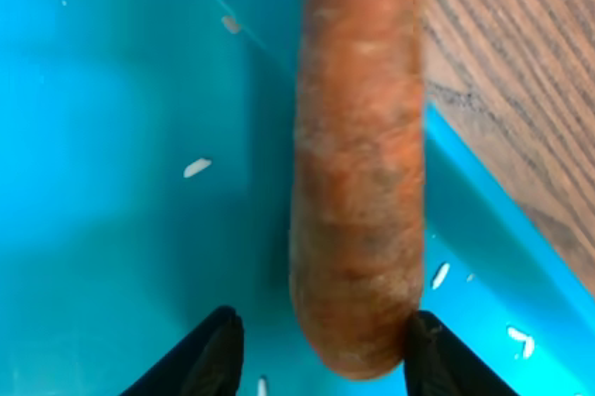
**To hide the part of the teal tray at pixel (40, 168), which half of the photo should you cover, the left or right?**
left

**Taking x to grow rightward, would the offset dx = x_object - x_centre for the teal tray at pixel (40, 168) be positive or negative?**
negative

